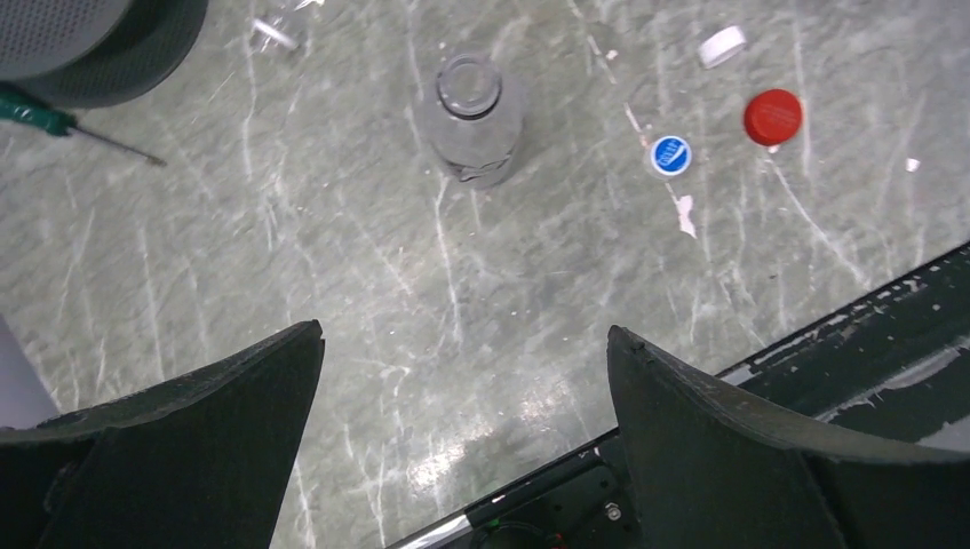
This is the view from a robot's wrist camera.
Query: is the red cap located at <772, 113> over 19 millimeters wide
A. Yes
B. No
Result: A. Yes
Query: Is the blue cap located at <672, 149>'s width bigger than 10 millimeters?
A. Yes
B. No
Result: A. Yes
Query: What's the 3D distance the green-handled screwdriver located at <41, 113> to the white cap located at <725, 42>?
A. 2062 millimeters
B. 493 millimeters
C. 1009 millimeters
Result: B. 493 millimeters
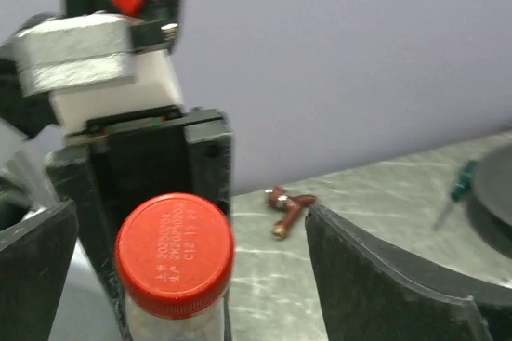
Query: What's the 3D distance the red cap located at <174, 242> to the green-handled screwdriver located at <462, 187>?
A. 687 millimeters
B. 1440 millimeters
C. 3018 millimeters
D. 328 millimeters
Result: A. 687 millimeters
